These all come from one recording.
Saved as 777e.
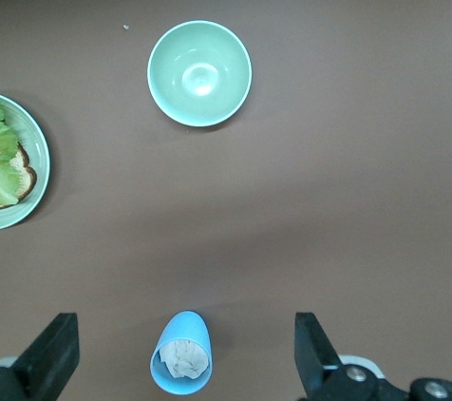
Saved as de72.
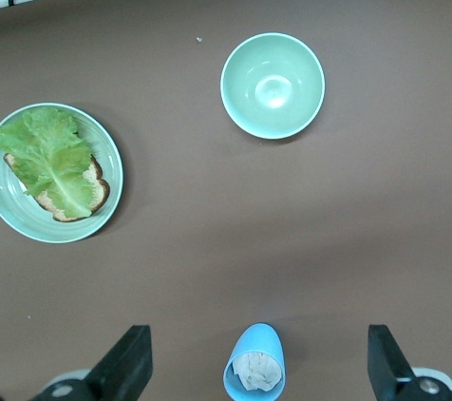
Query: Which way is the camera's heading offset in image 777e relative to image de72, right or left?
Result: Right.
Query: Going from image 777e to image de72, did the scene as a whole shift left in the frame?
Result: No.
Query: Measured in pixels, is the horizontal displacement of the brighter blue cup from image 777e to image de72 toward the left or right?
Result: Right.
